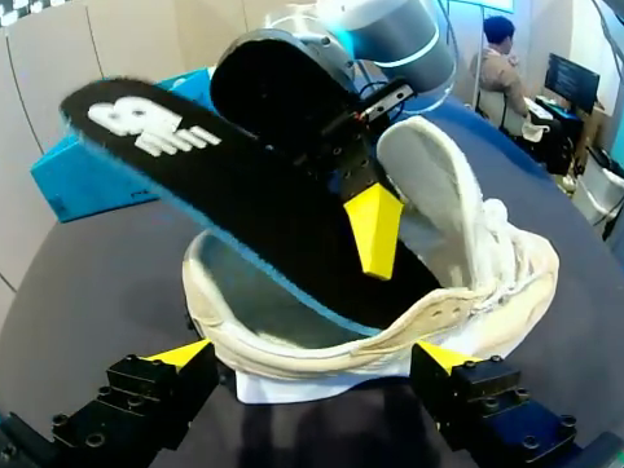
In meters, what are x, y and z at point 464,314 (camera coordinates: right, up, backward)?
(0.075, -0.040, -0.116)

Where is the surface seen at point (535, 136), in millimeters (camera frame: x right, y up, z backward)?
(1563, 704, -1357)

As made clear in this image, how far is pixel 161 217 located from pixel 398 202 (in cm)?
33.4

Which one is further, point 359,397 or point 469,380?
point 359,397

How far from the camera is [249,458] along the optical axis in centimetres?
13.8

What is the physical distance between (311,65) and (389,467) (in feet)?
0.849

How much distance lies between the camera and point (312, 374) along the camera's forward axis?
0.407 feet

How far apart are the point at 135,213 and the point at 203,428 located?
0.333 metres

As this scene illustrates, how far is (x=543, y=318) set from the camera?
0.592 feet

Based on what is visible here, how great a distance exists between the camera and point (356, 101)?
6.16 inches

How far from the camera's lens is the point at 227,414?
16.3 centimetres

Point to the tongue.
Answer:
(435, 182)

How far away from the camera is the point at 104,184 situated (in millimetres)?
346

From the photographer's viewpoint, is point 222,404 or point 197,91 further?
point 197,91

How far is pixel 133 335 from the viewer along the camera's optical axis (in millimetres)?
214

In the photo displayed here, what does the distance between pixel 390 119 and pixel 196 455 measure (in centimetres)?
27.0

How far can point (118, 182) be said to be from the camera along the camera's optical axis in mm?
350

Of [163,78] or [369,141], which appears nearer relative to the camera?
[369,141]
